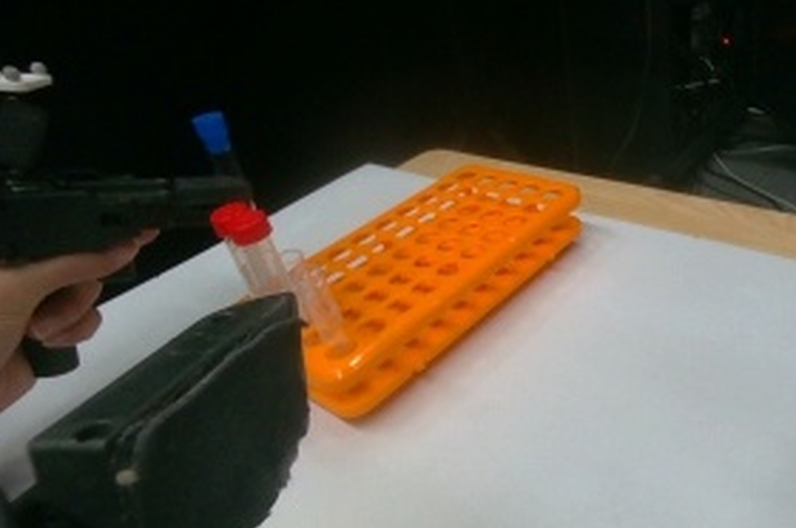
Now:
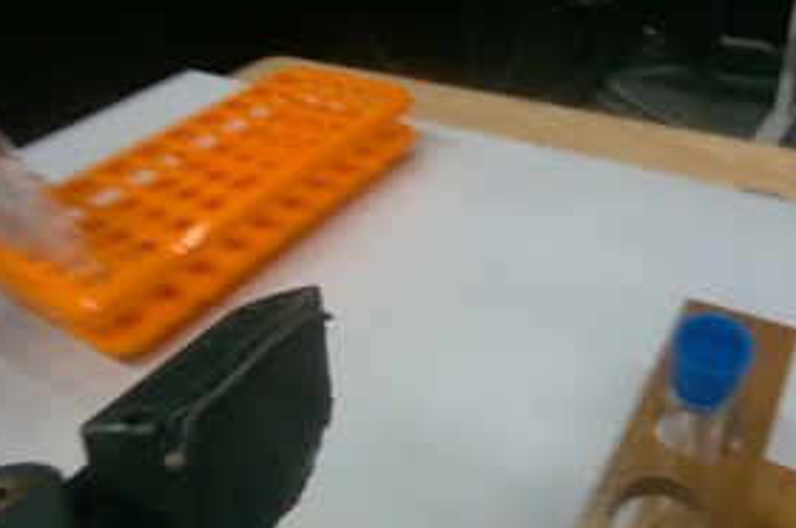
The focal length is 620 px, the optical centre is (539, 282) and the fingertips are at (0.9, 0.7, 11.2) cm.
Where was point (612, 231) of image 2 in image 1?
[780, 321]
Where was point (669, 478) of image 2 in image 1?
out of view
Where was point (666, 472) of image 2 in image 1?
out of view
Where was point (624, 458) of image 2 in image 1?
out of view
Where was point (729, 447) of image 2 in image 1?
out of view
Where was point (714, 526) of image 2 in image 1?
out of view
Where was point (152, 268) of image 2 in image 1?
[381, 343]
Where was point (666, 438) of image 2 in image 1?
out of view
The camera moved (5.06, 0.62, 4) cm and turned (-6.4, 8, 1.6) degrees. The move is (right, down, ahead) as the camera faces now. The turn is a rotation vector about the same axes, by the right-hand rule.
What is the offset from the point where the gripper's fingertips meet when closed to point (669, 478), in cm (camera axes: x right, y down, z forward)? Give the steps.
In image 1: out of view, so can't triangulate
Depth by eye ≈ 14.7 cm
Right of the camera = (x − centre x) × depth ÷ focal length = (669 − 539) × 14.7 ÷ 620 = 3.1 cm
Down from the camera = (y − centre y) × depth ÷ focal length = (478 − 282) × 14.7 ÷ 620 = 4.6 cm
Offset = (right, down, depth) − fingertips = (3.1, 4.6, 14.7) − (0.9, 0.7, 11.2) = (2.2, 3.9, 3.5) cm
Is that point where the fingertips would close? no
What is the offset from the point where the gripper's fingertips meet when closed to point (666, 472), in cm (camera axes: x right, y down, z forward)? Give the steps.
In image 1: out of view, so can't triangulate
Depth by eye ≈ 14.8 cm
Right of the camera = (x − centre x) × depth ÷ focal length = (666 − 539) × 14.8 ÷ 620 = 3.0 cm
Down from the camera = (y − centre y) × depth ÷ focal length = (472 − 282) × 14.8 ÷ 620 = 4.5 cm
Offset = (right, down, depth) − fingertips = (3.0, 4.5, 14.8) − (0.9, 0.7, 11.2) = (2.1, 3.8, 3.6) cm
Is that point where the fingertips would close? no
